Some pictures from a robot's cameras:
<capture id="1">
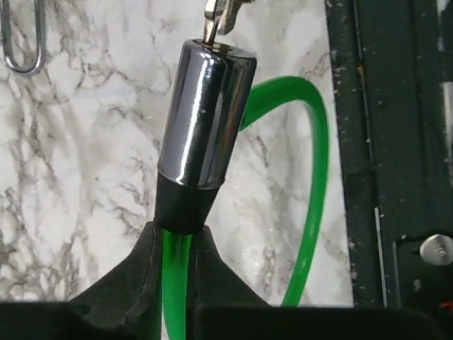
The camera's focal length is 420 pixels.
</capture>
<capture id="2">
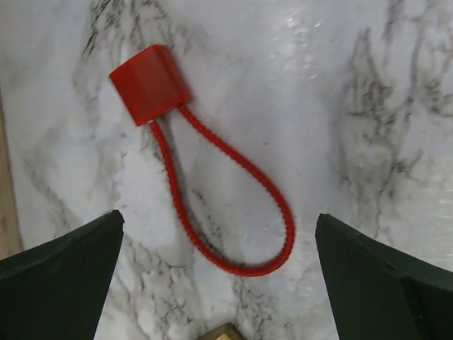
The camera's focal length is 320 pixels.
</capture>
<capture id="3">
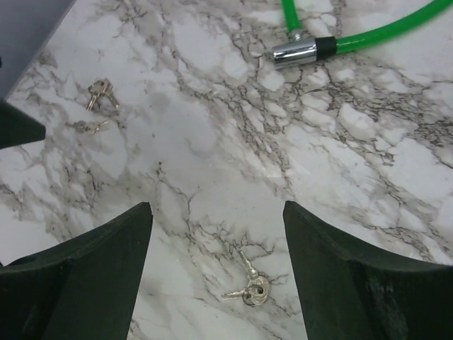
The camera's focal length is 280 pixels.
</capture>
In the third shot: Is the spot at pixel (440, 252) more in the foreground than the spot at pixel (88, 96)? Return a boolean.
true

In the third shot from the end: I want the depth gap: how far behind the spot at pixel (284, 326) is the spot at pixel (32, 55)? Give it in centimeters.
38.2 cm

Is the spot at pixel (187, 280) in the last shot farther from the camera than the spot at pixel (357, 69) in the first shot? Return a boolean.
false

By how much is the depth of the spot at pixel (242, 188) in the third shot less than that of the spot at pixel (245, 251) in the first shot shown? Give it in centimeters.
14.2 cm

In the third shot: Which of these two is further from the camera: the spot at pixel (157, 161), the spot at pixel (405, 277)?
the spot at pixel (157, 161)

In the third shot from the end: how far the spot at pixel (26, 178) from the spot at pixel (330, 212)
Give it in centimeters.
32.1 cm

